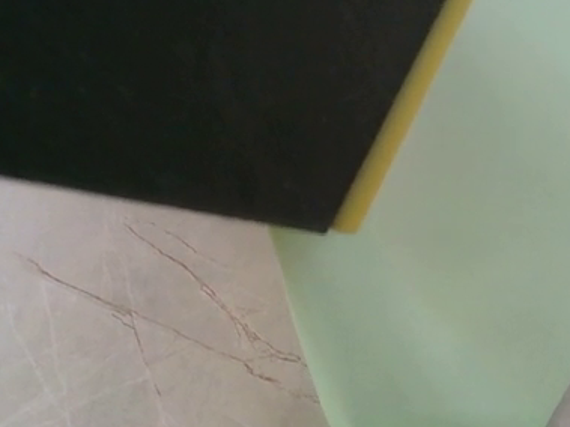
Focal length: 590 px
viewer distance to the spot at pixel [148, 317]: 13 centimetres
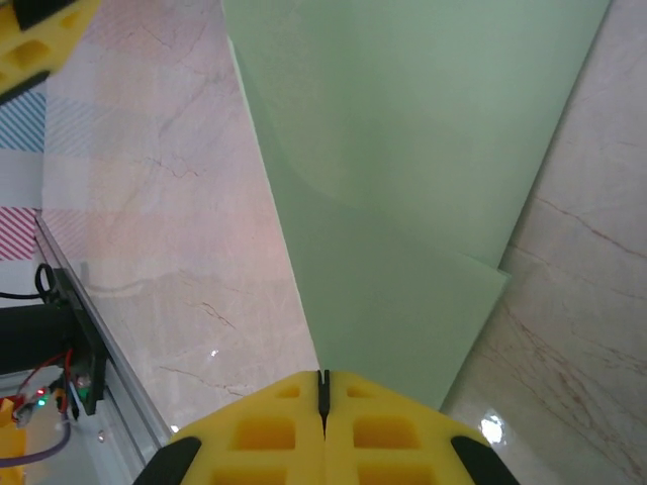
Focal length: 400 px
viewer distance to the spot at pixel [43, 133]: 57 centimetres
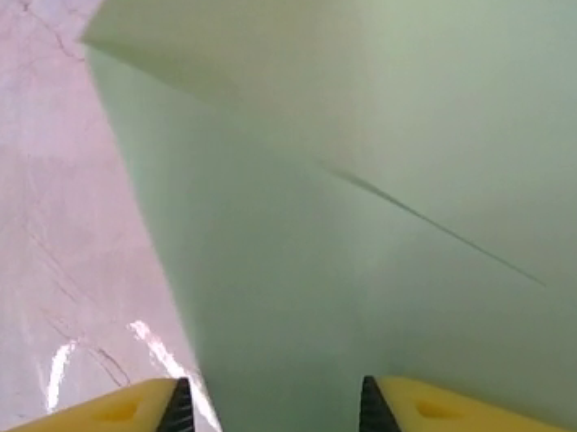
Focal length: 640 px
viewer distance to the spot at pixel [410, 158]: 10 centimetres
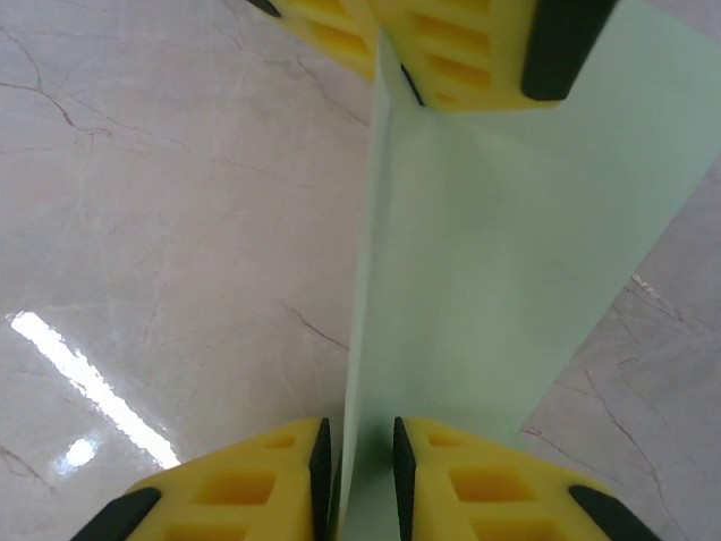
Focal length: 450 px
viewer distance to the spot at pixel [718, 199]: 11 centimetres
